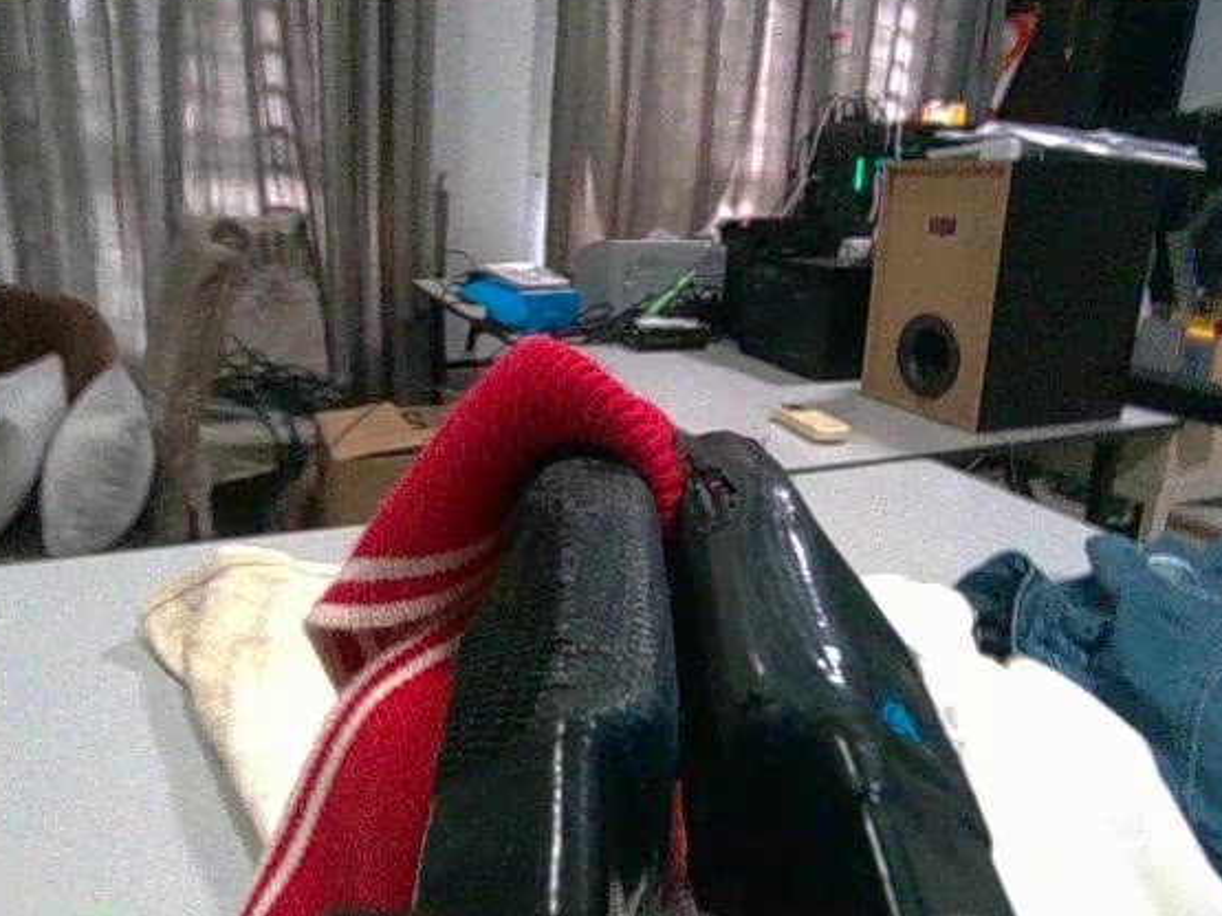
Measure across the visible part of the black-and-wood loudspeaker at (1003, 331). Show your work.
Actual span ~ 32.5 cm
Opposite edges: (991, 431), (1026, 160)
Apparent span = sqrt((1026 - 991)**2 + (431 - 160)**2) = 273 px
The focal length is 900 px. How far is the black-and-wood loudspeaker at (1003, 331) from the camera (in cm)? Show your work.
Distance = focal length * actual span / apparent span = 900 * 32.5 / 273 = 107.1 cm
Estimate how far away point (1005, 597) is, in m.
0.608
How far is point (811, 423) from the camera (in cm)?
109.5
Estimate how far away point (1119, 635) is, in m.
0.547
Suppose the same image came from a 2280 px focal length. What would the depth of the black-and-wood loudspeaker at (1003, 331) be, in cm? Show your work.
Distance = focal length * actual span / apparent span = 2280 * 32.5 / 273 = 271.4 cm
